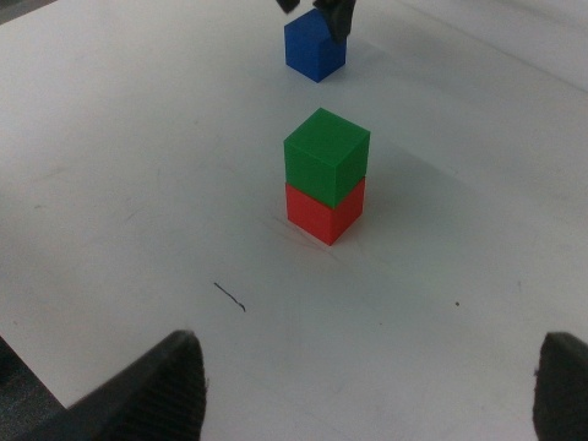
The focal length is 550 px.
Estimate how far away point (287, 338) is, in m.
0.444
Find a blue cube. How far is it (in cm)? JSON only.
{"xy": [312, 45], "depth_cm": 62.2}
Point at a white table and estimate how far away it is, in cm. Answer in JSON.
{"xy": [539, 210], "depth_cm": 55.0}
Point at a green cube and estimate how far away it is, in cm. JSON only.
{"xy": [326, 154], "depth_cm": 42.0}
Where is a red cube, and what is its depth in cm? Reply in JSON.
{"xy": [324, 213], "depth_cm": 47.0}
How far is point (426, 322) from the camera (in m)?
0.459
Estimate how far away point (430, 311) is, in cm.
46.6
